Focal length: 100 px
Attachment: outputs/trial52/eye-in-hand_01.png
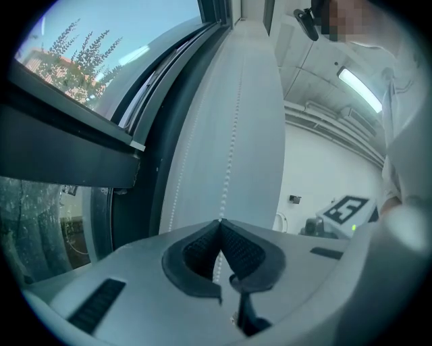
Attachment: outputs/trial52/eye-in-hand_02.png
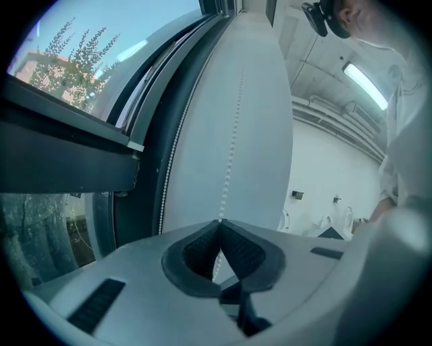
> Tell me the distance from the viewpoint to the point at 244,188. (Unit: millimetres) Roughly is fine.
I'd estimate 177 mm.
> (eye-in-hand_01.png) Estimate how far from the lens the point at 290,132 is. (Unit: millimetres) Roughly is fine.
Depth: 1749 mm.
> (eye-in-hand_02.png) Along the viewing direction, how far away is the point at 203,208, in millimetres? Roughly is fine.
Somewhere near 188 mm.
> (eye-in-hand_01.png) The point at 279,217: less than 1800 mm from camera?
Yes.
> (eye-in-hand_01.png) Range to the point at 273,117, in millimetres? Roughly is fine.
It's about 191 mm away.
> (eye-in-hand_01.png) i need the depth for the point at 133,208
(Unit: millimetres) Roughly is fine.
Maybe 166 mm.
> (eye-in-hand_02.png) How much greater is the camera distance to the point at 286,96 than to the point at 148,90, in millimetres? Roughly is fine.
By about 43 mm.
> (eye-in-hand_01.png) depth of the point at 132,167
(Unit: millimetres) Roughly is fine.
Around 159 mm.
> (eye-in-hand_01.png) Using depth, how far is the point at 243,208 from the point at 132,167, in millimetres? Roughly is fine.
My estimate is 224 mm.
